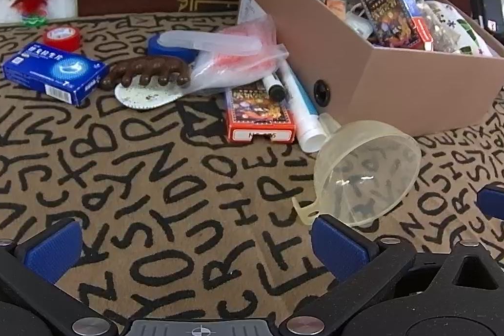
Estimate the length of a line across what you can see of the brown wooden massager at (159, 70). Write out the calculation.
Actual size ≈ 8.8 cm
Endpoints: (106, 74), (189, 68)
Size in the image = sqrt((189 - 106)^2 + (74 - 68)^2) = 83 px
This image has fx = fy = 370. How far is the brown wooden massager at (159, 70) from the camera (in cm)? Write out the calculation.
Depth = focal length * actual size / size in the image = 370 * 8.8 / 83 = 39.2 cm
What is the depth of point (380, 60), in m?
0.27
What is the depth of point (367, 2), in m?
0.34
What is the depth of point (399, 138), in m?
0.24
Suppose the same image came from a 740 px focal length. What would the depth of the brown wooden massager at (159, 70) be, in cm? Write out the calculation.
Depth = focal length * actual size / size in the image = 740 * 8.8 / 83 = 78.5 cm
